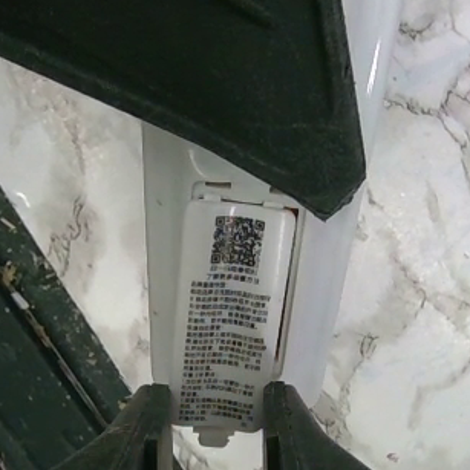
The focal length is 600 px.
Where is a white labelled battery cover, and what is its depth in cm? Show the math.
Pixel: (236, 245)
Edge pixels: (218, 427), (241, 204)
Size in the image = sqrt((241 - 218)^2 + (427 - 204)^2) = 224 px
Actual size ≈ 5.4 cm
Distance = focal length * actual size / size in the image = 600 * 5.4 / 224 = 14.5 cm
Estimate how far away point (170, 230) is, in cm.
13.5
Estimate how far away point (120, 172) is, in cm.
29.0
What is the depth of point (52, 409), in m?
0.33
